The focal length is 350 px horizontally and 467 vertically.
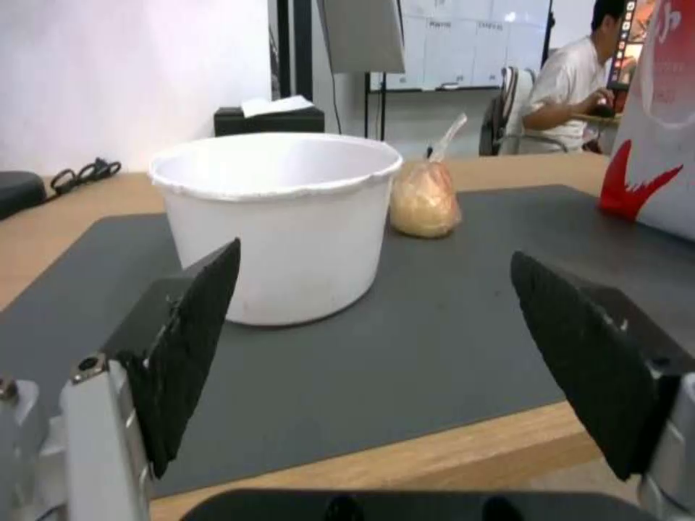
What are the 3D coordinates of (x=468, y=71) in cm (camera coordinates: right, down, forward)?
(102.1, -120.4, 296.1)

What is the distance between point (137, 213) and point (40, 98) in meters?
0.351

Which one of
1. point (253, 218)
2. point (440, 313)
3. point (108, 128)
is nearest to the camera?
point (253, 218)

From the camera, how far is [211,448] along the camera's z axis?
0.673 feet

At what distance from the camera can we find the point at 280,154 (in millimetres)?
447

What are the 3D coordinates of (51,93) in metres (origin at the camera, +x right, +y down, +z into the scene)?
(-0.565, -0.239, 0.663)

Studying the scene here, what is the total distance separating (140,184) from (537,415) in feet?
2.274

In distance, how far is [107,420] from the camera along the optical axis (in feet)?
0.218

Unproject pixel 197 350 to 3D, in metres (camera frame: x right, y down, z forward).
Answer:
(-0.042, 0.019, 0.099)

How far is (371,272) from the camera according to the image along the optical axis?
33.3 cm

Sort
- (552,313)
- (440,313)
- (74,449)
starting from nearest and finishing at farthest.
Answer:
1. (74,449)
2. (552,313)
3. (440,313)

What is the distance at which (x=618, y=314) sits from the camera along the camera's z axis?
0.272ft

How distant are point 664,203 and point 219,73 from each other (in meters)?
0.772

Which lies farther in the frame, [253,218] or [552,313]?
[253,218]

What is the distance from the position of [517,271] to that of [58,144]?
34.03 inches

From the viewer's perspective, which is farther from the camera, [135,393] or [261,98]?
[261,98]

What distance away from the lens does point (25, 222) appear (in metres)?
0.489

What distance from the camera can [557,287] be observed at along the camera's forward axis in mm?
99

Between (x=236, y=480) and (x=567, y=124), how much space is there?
6.935ft

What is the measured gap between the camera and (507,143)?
2111 mm

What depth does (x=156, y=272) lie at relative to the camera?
373 millimetres

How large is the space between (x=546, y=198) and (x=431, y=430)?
20.26 inches

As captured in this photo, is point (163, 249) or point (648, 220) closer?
point (163, 249)
